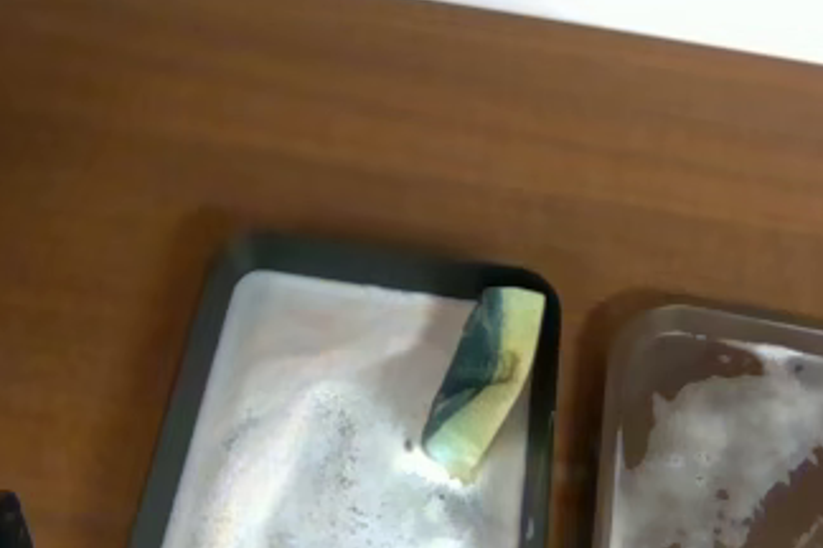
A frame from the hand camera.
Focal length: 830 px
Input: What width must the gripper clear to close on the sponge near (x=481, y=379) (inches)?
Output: 1.5 in
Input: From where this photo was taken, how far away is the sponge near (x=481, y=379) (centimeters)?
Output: 40.6 cm
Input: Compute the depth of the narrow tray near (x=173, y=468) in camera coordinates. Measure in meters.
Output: 0.406 m
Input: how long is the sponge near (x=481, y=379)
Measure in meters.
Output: 0.097 m
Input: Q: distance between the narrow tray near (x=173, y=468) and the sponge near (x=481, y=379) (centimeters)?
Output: 15.8 cm
